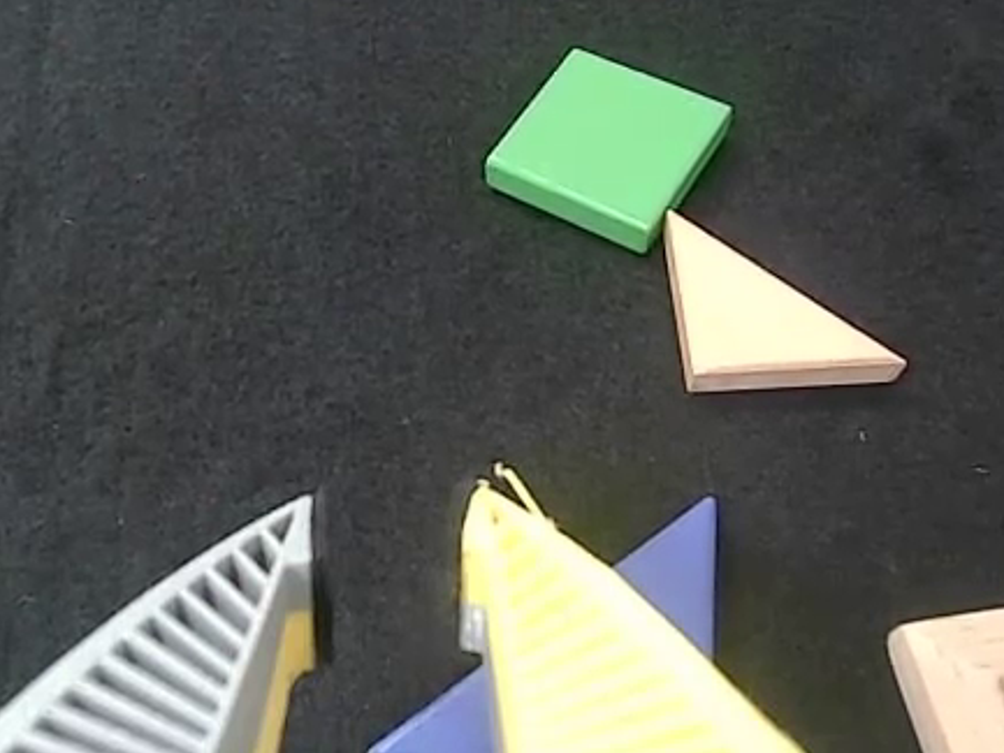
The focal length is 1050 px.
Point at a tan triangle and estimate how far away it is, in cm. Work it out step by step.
Position in the image: (754, 332)
Endpoints: (722, 389), (789, 286)
Size in the image = √((789 - 722)² + (389 - 286)²) = 123 px
Actual size ≈ 2.2 cm
Distance = focal length · actual size / size in the image = 1050 · 2.2 / 123 = 18.8 cm
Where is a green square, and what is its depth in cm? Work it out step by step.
Position in the image: (608, 147)
Endpoints: (525, 108), (692, 183)
Size in the image = √((692 - 525)² + (183 - 108)²) = 183 px
Actual size ≈ 3.6 cm
Distance = focal length · actual size / size in the image = 1050 · 3.6 / 183 = 20.7 cm
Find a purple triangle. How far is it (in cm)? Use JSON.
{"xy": [444, 740], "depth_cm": 15.2}
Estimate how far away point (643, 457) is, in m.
0.178
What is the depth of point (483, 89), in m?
0.223
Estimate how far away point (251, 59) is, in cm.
23.5
